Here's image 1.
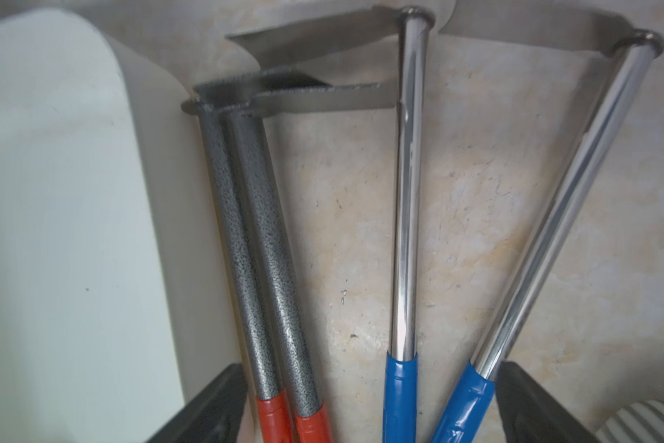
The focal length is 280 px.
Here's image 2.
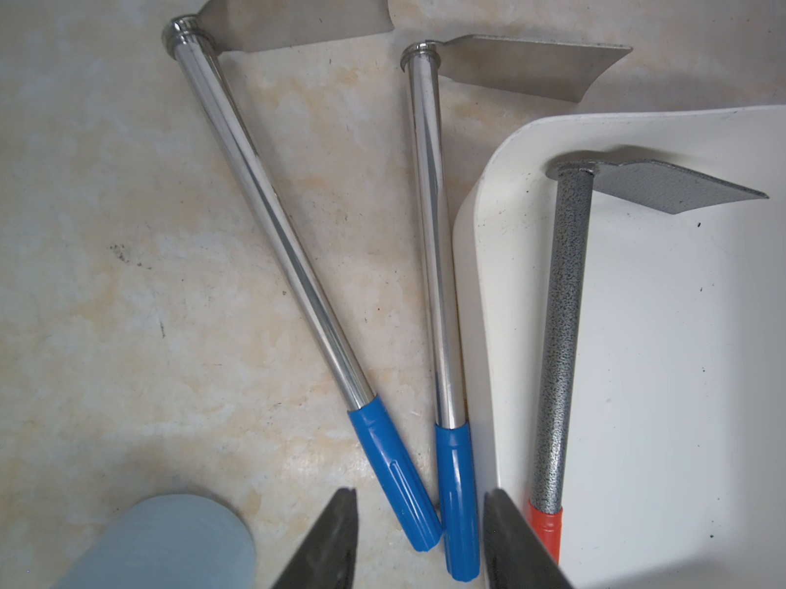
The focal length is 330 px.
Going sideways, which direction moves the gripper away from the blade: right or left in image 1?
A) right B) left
B) left
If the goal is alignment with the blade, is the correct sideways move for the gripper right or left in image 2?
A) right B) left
B) left
